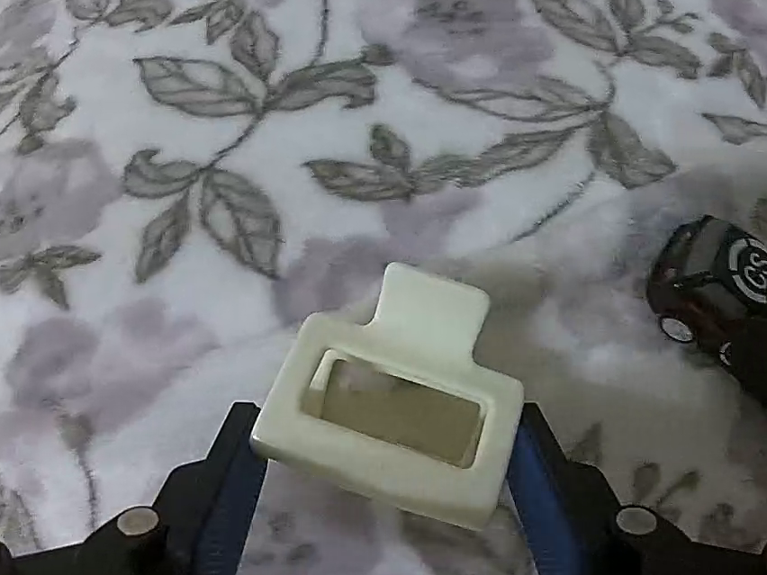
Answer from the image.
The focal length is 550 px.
Input: Reading the image from its top edge downward, does the cream plastic block at (435, 458) come before the black toy car?
[A] yes
[B] no
Output: [B]
Input: Which way, left or right, should the view swing so the shot moves off the cream plastic block at (435, 458) and onto the black toy car?
[A] left
[B] right
Output: [B]
Input: If the image were displayed upside down on a monitor, which of the black toy car or the cream plastic block at (435, 458) would a viewer see further down the screen?
[A] the cream plastic block
[B] the black toy car
Output: [B]
Input: If I want to set a napkin beside the cream plastic block at (435, 458) on the side facing the black toy car, which side of the cream plastic block at (435, 458) is that in the image, right or left?
[A] left
[B] right
Output: [B]
Input: Where should a robot be, left or right of the flowered cloth at (139, 117), to push it away from the side edge of the picture it's nearest?
[A] right
[B] left
Output: [B]
Input: If someone accidentally deleted half the image and the part of the flowered cloth at (139, 117) survived, which half went, right or left?
[A] left
[B] right
Output: [B]
